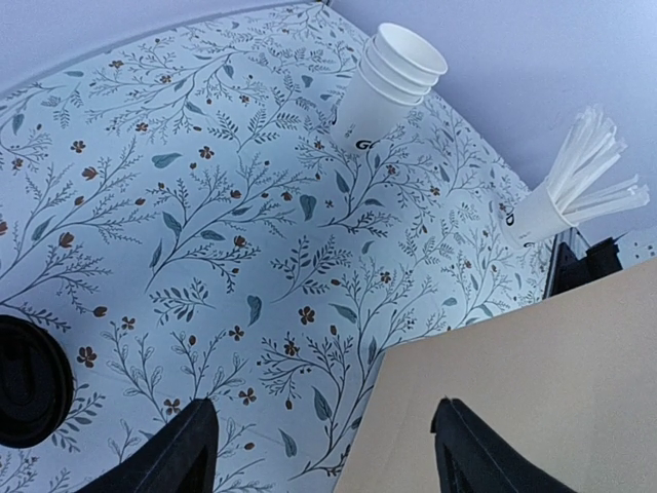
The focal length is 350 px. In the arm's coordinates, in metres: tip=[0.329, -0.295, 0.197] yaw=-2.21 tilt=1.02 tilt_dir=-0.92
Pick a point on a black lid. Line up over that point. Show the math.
Black lid: pixel (35, 369)
Spot straight below the gripper: (227, 416)
Error right in the picture ≈ -0.147 m
Error up in the picture ≈ 0.007 m
Picture right, in the arm's axes = (cos(yaw), sin(yaw)) = (cos(-2.21), sin(-2.21)) = (-0.597, -0.803)
Picture up, in the arm's axes = (-sin(yaw), cos(yaw)) = (0.803, -0.597)
Move = error right × picture right + error up × picture up = -0.147 × (-0.597, -0.803) + 0.007 × (0.803, -0.597) = (0.093, 0.114) m
Goal = tip + move = (0.329, -0.295) + (0.093, 0.114) = (0.422, -0.181) m
Length of the move = √(0.093² + 0.114²) = 0.147 m
Already lined up (within 0.02 m)? 0.147 ≥ 0.02, so no
